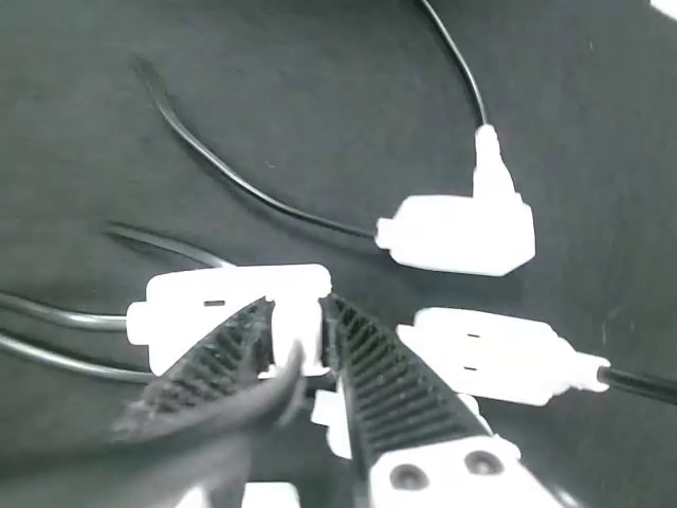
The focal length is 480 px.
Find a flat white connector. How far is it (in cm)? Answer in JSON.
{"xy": [487, 355], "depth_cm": 16.5}
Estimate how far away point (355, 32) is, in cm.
20.9
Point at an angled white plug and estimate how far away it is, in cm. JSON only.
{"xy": [455, 234], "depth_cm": 17.0}
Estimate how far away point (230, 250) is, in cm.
18.7
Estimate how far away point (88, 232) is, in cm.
18.3
